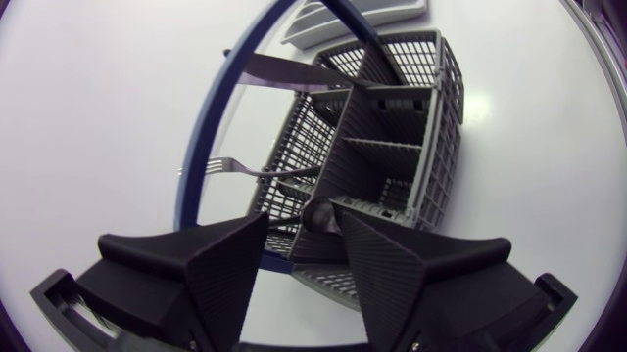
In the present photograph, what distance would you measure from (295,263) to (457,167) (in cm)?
19.2

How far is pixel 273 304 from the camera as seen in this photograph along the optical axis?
28.8 centimetres

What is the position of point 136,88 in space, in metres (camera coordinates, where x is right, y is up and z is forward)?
(-0.457, 0.194, 0.456)

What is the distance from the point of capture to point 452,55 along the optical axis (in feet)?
0.492

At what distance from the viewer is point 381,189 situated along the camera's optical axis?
9.03 inches

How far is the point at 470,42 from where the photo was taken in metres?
0.224

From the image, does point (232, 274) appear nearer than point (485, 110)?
Yes

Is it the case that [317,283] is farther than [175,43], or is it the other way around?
[175,43]

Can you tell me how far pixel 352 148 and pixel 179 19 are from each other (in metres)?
0.695

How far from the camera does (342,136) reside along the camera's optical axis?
17.9 cm

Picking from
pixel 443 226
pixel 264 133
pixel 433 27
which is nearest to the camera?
pixel 443 226

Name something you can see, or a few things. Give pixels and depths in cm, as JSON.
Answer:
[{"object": "fork", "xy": [230, 166], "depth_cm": 21.1}, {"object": "knife", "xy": [285, 70], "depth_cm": 14.8}]

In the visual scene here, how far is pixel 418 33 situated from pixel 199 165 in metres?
0.200

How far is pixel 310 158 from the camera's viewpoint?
24.8 cm

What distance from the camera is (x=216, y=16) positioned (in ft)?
1.972

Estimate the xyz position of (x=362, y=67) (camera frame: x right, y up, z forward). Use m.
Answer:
(0.053, 0.082, 0.183)

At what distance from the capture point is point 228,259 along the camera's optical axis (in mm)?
62

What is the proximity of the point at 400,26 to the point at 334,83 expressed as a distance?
0.288 meters
